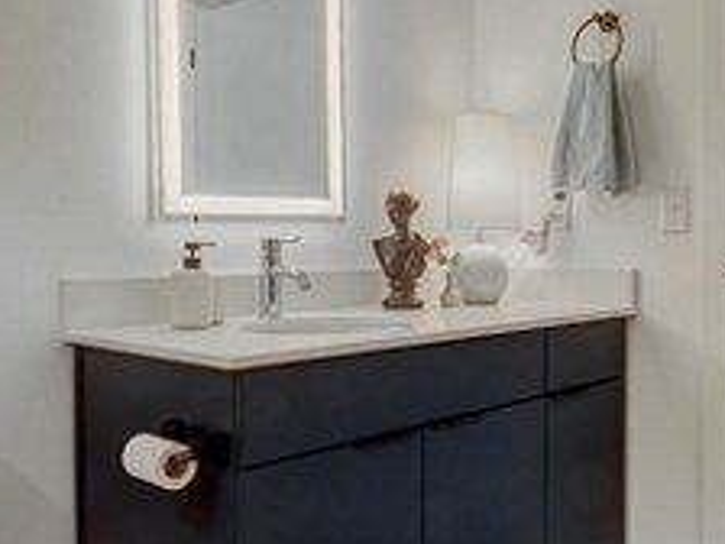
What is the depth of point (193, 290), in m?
1.750
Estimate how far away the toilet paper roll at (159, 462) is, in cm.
136.3
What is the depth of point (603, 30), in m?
2.293
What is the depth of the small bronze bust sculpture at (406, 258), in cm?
222.7
